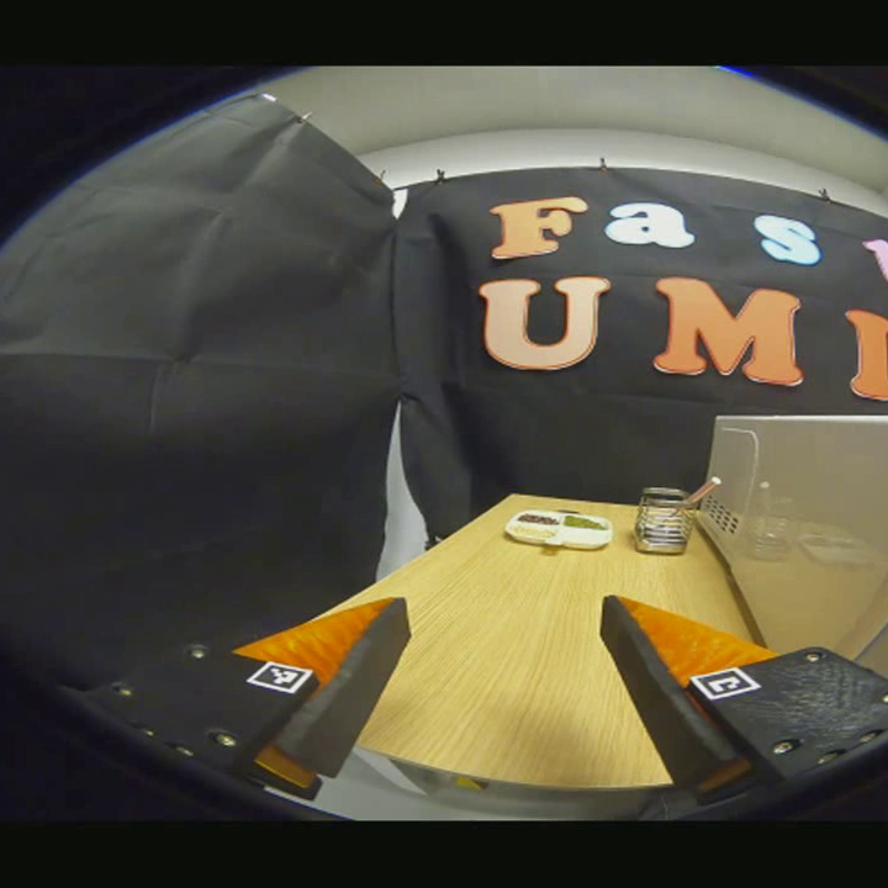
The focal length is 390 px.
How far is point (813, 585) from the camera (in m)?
0.219
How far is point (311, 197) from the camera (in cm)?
73.2
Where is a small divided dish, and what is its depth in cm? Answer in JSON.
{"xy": [558, 528], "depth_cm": 61.4}
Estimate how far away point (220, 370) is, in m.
0.569
